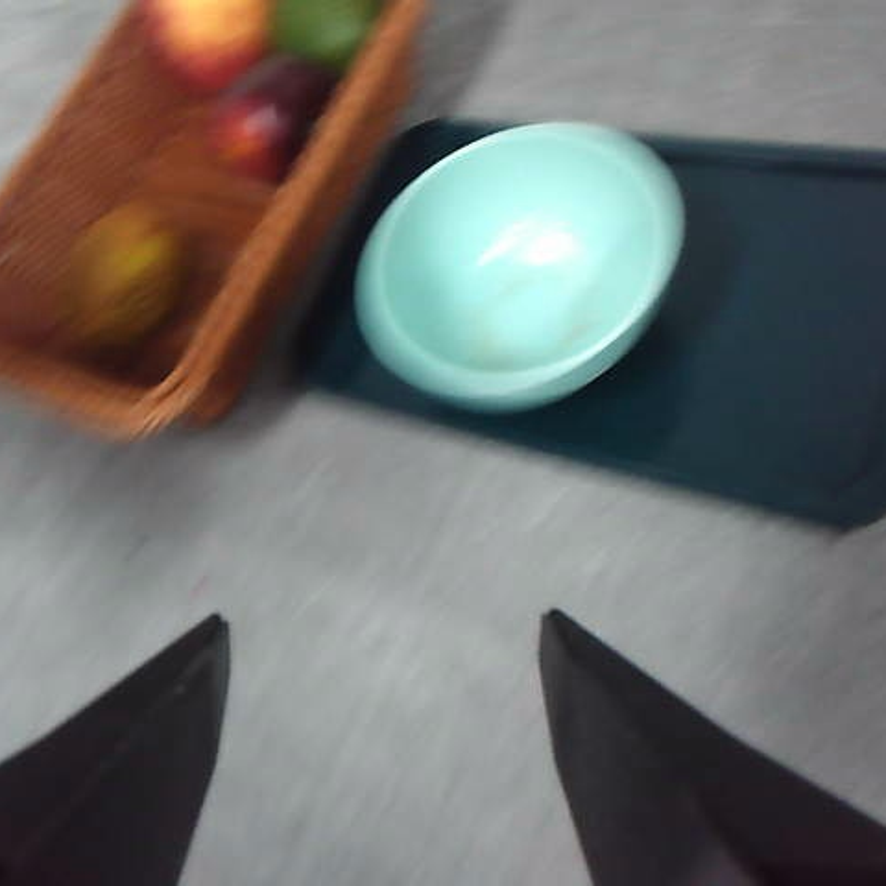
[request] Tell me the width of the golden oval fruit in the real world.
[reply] 0.081 m
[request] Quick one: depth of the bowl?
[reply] 0.381 m
